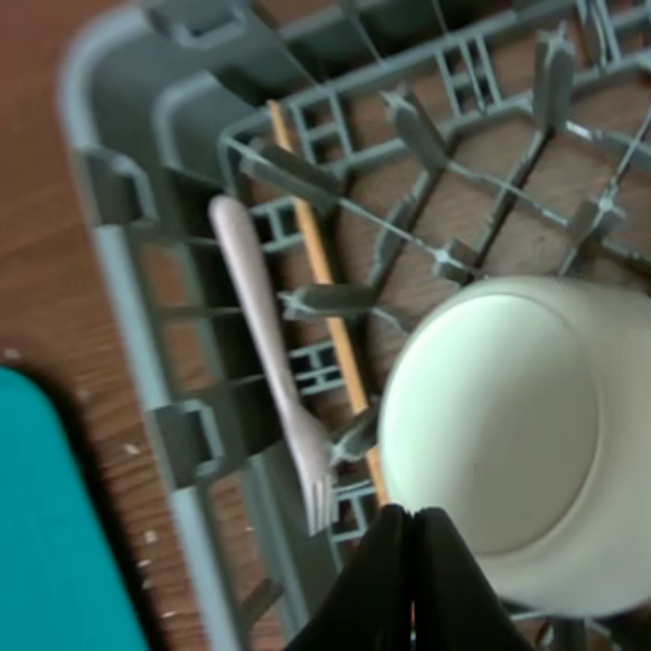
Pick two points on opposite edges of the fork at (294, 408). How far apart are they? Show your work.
Real size ≈ 15.8 cm
Edges: (228, 197), (330, 523)
Size in the image = √((330 - 228)² + (523 - 197)²) = 342 px
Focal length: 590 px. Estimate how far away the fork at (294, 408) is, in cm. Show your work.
Distance from the camera = focal length × real size / size in the image = 590 × 15.8 / 342 = 27.3 cm
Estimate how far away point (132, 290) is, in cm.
20.7
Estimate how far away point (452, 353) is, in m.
0.181
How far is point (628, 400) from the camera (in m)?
0.160
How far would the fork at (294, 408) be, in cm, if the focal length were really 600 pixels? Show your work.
Distance from the camera = focal length × real size / size in the image = 600 × 15.8 / 342 = 27.7 cm
